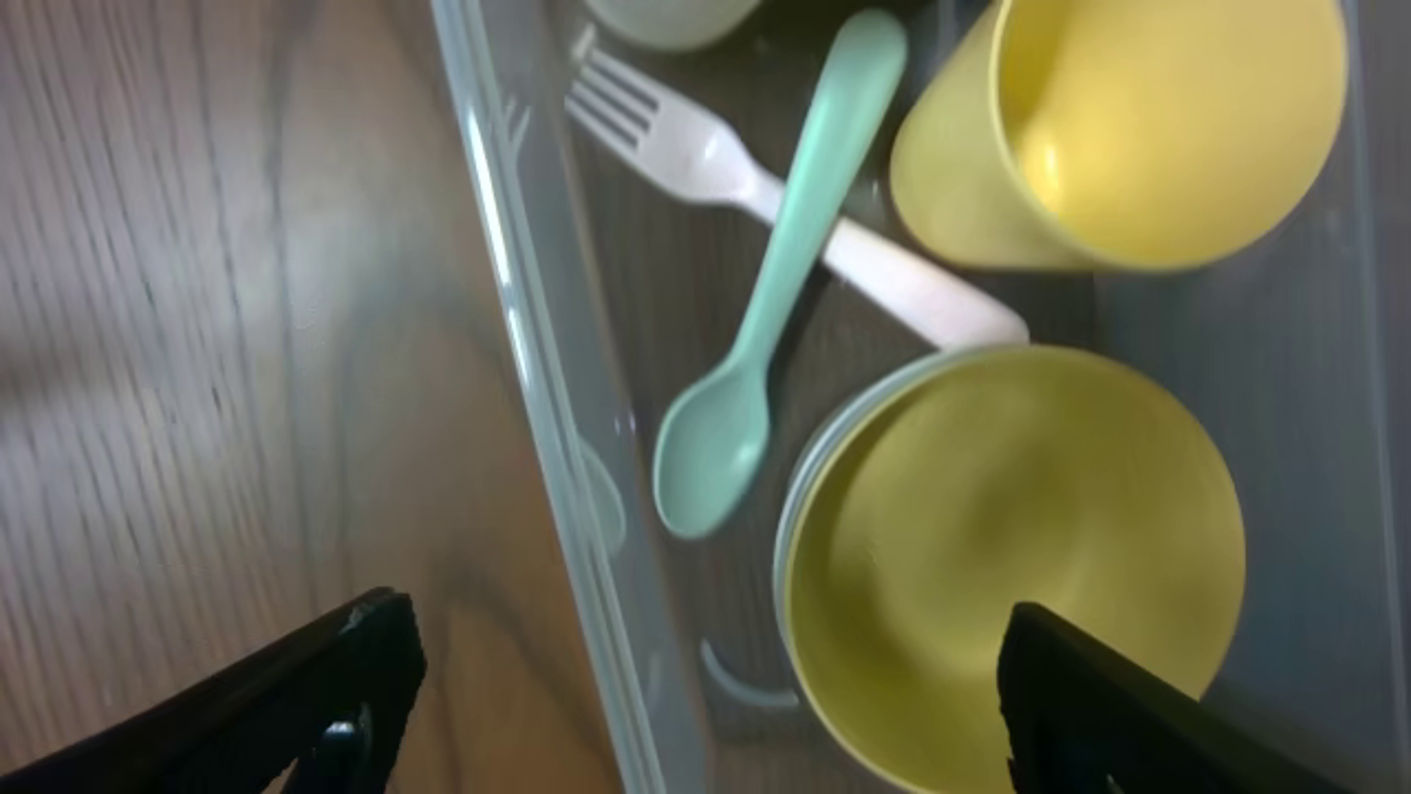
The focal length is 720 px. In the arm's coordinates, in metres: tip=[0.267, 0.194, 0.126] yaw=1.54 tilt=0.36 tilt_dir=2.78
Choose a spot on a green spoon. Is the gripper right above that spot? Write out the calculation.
Green spoon: pixel (713, 440)
Where the gripper would land: (649, 465)
Error right in the picture ≈ 0.021 m
Error up in the picture ≈ 0.009 m
Picture right, in the arm's axes = (cos(yaw), sin(yaw)) = (cos(1.54), sin(1.54)) = (0.031, 1.000)
Picture up, in the arm's axes = (-sin(yaw), cos(yaw)) = (-1.000, 0.031)
Move = error right · picture right + error up · picture up = 0.021 · (0.031, 1.000) + 0.009 · (-1.000, 0.031) = (-0.008, 0.021) m
Goal = tip + move = (0.267, 0.194) + (-0.008, 0.021) = (0.259, 0.215) m
Length of the move = √((-0.008)² + 0.021²) = 0.022 m
Lined up (within 0.02 m)? 0.022 ≥ 0.02, so no
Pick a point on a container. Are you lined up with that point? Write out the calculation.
Container: pixel (1271, 334)
Where the gripper would land: (649, 465)
Error right in the picture ≈ 0.217 m
Error up in the picture ≈ 0.044 m
Picture right, in the arm's axes = (cos(yaw), sin(yaw)) = (cos(1.54), sin(1.54)) = (0.031, 1.000)
Picture up, in the arm's axes = (-sin(yaw), cos(yaw)) = (-1.000, 0.031)
Move = error right · picture right + error up · picture up = 0.217 · (0.031, 1.000) + 0.044 · (-1.000, 0.031) = (-0.037, 0.218) m
Goal = tip + move = (0.267, 0.194) + (-0.037, 0.218) = (0.230, 0.412) m
Length of the move = √((-0.037)² + 0.218²) = 0.221 m
Lined up (within 0.02 m)? 0.221 ≥ 0.02, so no
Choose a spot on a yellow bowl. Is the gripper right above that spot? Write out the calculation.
Yellow bowl: pixel (1010, 481)
Where the gripper would land: (649, 465)
Error right in the picture ≈ 0.109 m
Error up in the picture ≈ -0.003 m
Picture right, in the arm's axes = (cos(yaw), sin(yaw)) = (cos(1.54), sin(1.54)) = (0.031, 1.000)
Picture up, in the arm's axes = (-sin(yaw), cos(yaw)) = (-1.000, 0.031)
Move = error right · picture right + error up · picture up = 0.109 · (0.031, 1.000) + (-0.003) · (-1.000, 0.031) = (0.006, 0.109) m
Goal = tip + move = (0.267, 0.194) + (0.006, 0.109) = (0.273, 0.303) m
Length of the move = √(0.006² + 0.109²) = 0.109 m
Lined up (within 0.02 m)? 0.109 ≥ 0.02, so no
